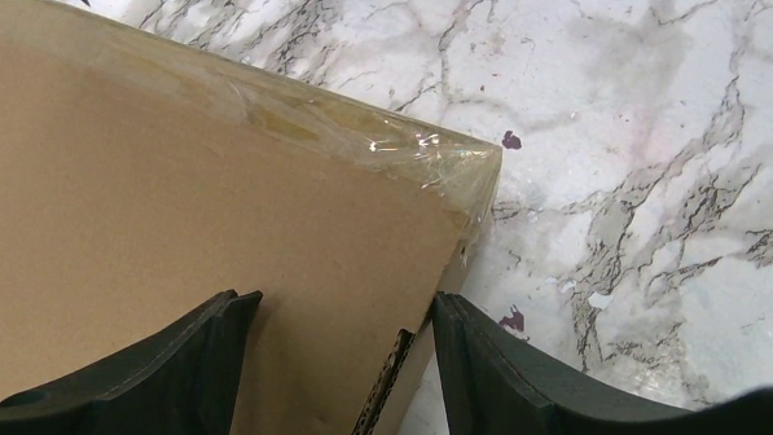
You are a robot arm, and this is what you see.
Along the approach direction, how far is the cardboard at [135, 174] past the fingertips? Roughly is fine. Answer in a sentence. -> Looking down the gripper's axis, the fingertips are behind the cardboard at [135, 174] by 5 centimeters.
Relative to my gripper, is the cardboard at [135, 174] on the left or the right? Answer in a sentence. -> To reach the cardboard at [135, 174], the hand has to go left.
